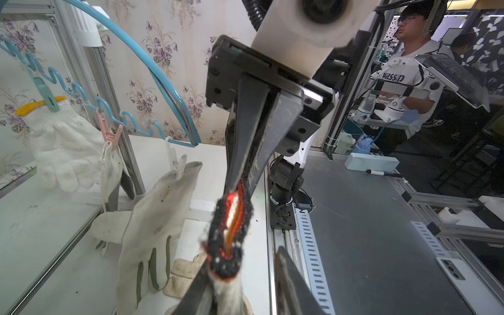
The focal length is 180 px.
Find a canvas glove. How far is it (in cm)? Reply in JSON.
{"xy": [147, 229], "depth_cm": 29.2}
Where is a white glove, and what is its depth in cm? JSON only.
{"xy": [67, 142], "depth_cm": 38.4}
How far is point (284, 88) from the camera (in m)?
0.123
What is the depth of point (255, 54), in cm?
12.5
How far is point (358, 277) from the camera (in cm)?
41.6
